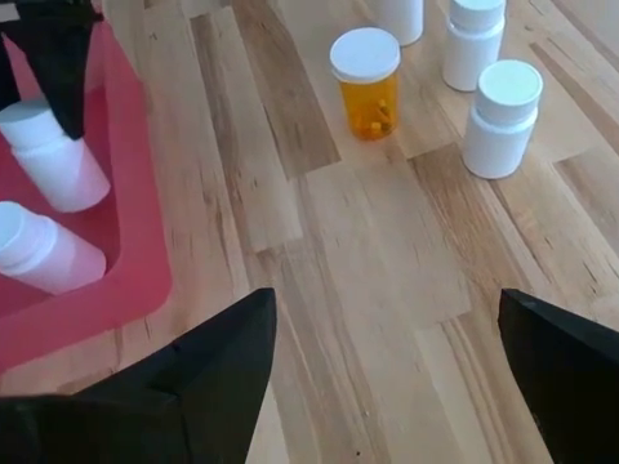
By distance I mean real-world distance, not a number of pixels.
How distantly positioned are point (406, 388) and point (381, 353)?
0.079 ft

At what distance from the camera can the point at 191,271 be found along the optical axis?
29.5 centimetres

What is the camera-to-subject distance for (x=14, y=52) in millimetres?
361

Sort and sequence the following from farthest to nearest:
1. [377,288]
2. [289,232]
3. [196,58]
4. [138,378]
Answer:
1. [196,58]
2. [289,232]
3. [377,288]
4. [138,378]

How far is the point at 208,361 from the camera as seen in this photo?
6.9 cm

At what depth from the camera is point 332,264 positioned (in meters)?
0.274

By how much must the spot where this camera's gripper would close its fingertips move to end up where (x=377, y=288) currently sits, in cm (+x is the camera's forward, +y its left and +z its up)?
(15.2, -2.1, -1.6)

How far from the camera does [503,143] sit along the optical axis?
0.243m

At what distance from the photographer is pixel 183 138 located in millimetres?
355

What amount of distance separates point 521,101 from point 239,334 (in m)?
0.211

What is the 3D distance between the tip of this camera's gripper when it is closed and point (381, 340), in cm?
14.6

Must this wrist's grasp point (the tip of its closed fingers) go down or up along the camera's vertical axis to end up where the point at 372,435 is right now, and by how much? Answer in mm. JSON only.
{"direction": "down", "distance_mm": 91}

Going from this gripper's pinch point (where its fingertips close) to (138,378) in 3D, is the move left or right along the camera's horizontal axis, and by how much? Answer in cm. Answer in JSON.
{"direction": "left", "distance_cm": 4.7}

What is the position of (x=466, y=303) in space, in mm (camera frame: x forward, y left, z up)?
(243, -94, -43)

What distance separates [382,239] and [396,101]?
0.336ft

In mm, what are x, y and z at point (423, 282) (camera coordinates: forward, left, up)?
(254, -71, -32)

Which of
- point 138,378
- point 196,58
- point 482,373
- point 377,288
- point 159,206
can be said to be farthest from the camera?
point 196,58

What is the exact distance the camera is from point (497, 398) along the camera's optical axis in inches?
8.48

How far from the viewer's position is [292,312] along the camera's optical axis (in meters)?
0.265

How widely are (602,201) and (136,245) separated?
29.3 centimetres

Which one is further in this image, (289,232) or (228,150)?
(228,150)

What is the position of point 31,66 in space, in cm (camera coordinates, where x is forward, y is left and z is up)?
(26.4, 16.3, 9.8)

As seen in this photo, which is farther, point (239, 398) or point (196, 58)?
point (196, 58)

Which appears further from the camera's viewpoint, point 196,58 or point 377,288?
point 196,58

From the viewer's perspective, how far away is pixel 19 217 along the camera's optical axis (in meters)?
0.251

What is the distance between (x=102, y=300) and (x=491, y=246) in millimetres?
238

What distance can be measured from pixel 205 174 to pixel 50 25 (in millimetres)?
128
